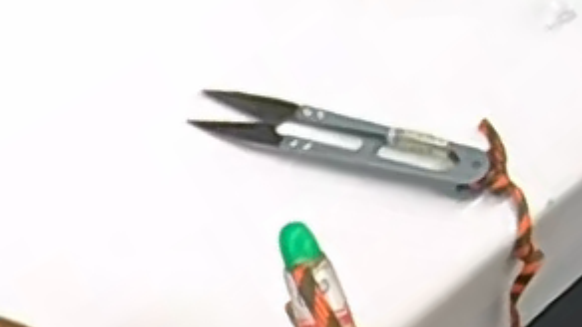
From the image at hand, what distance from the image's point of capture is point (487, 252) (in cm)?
37.6

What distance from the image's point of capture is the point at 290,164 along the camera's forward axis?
379 millimetres

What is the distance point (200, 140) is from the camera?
39.3cm

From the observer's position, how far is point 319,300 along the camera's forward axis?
253 millimetres

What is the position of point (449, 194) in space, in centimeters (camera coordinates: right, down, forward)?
(5.3, 1.0, 37.0)

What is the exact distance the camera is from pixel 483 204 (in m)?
0.370

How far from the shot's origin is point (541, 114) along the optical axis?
591 mm

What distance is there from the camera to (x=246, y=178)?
1.257 ft

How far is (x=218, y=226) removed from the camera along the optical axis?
384 millimetres

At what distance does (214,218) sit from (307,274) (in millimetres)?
136

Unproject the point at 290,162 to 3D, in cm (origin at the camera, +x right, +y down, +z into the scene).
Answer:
(0.0, 0.0, 37.9)

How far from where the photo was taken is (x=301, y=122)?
15.28 inches

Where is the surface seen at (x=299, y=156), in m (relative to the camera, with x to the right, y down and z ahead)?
(0.003, -0.002, 0.379)
